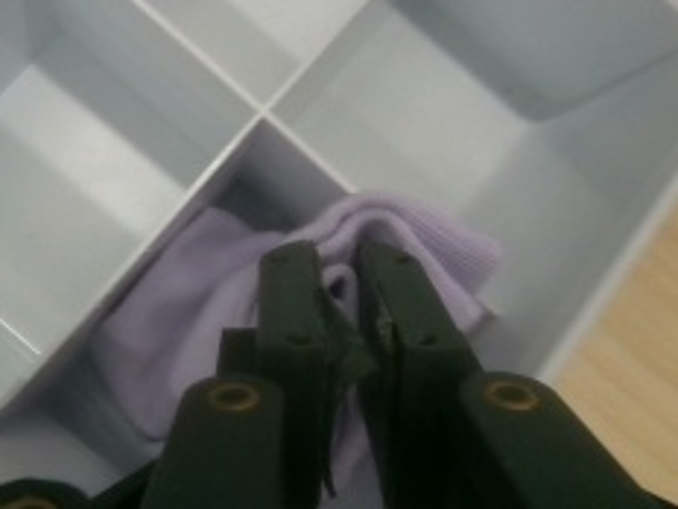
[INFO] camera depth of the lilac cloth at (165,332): 120mm.
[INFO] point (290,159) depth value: 120mm.
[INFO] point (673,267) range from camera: 206mm.
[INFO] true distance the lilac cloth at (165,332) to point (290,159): 41mm.
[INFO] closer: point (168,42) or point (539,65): Point (168,42).
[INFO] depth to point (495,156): 190mm.
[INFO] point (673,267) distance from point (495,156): 68mm.
